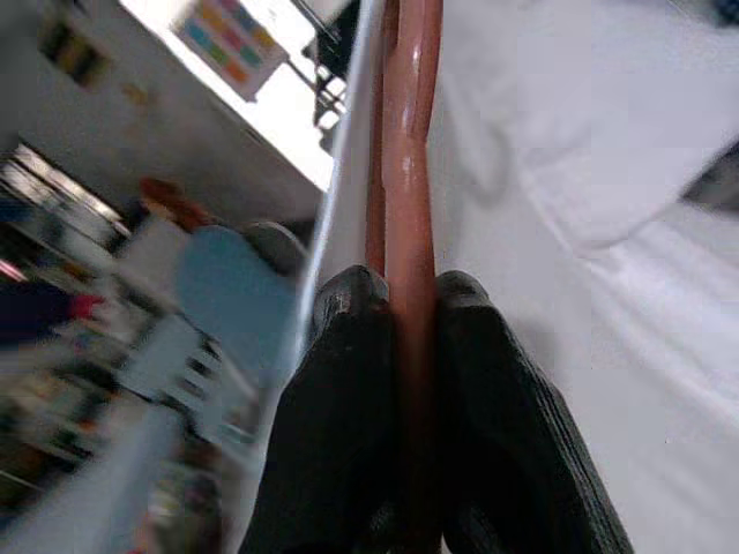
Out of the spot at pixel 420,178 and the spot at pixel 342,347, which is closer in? spot at pixel 342,347
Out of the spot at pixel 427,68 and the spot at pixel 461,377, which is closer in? spot at pixel 461,377
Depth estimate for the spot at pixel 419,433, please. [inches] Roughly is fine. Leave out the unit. 3
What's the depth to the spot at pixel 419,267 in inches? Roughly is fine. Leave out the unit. 3
